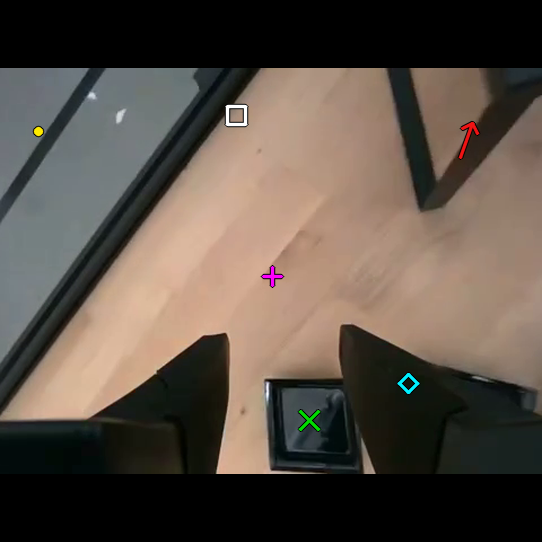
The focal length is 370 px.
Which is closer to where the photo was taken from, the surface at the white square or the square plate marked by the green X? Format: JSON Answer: {"result": "square plate marked by the green X"}
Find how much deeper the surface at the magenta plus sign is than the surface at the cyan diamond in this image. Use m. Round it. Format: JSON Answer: {"result_m": 0.21}
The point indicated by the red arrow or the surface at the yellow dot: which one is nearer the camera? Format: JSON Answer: {"result": "point indicated by the red arrow"}
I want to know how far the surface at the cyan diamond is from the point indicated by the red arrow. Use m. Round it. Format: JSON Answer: {"result_m": 0.25}
